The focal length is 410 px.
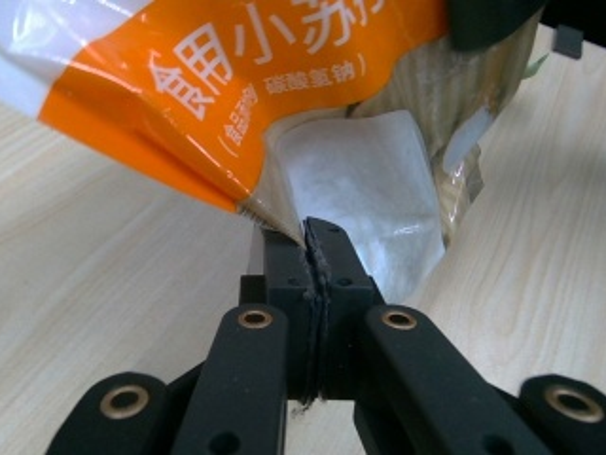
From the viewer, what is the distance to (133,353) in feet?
0.474

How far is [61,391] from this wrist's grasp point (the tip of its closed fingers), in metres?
0.096

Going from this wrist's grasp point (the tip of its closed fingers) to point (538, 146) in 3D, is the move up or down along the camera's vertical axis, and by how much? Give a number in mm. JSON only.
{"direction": "up", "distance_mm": 57}

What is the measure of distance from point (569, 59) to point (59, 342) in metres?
0.394

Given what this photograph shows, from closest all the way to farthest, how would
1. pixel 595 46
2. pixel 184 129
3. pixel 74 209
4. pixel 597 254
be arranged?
pixel 184 129 → pixel 74 209 → pixel 597 254 → pixel 595 46

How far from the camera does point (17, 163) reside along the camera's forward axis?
7.11 inches

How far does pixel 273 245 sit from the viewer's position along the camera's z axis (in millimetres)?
96

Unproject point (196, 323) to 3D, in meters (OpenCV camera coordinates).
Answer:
(-0.042, 0.037, 0.156)

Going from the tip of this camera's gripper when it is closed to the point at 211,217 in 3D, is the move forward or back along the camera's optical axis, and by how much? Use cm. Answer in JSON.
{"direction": "forward", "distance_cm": 7.2}

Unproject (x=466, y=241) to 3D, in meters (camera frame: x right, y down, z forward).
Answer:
(0.079, 0.007, 0.207)

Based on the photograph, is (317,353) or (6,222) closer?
(317,353)

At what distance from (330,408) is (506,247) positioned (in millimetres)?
122

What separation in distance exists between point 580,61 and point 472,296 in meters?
0.261

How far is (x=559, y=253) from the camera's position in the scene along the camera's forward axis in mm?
215

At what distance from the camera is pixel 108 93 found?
0.188 ft

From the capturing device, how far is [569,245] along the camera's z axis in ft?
0.718

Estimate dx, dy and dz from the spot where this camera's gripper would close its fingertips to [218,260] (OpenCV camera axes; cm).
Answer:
(-3.5, 0.7, 6.0)

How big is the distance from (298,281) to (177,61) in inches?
1.80

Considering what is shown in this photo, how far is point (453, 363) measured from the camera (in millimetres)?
63

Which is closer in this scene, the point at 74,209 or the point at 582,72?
the point at 74,209

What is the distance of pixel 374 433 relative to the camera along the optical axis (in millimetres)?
72

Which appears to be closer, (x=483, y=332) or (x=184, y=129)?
(x=184, y=129)

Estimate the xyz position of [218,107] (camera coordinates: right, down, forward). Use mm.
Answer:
(-14, -20, 69)

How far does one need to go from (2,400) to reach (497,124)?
0.951 ft

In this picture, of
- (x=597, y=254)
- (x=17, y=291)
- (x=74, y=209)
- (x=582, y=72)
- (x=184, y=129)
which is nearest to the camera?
(x=184, y=129)

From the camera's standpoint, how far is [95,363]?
0.458 feet

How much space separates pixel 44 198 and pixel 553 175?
0.888 feet
